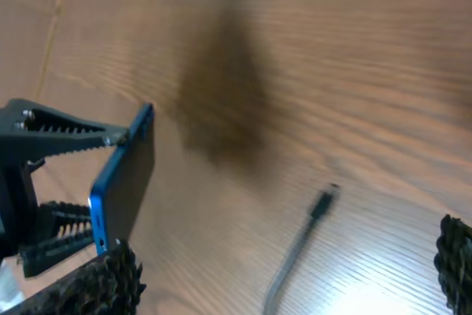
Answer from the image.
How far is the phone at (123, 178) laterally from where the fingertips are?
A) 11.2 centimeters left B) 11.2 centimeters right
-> A
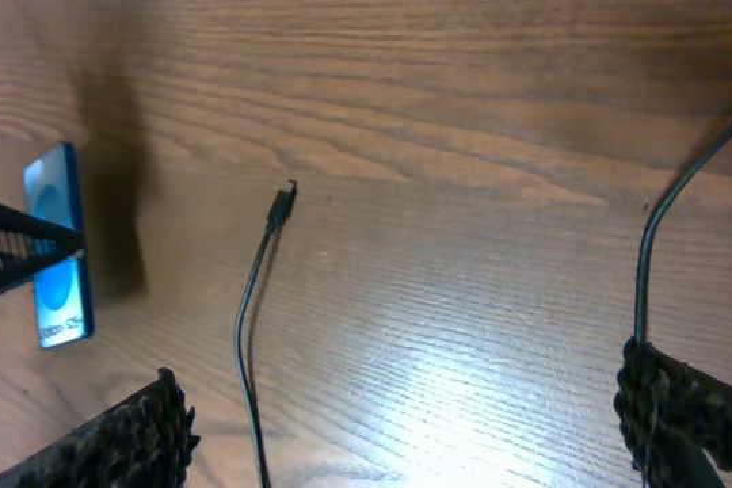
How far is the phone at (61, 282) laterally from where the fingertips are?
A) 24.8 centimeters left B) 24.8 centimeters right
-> A
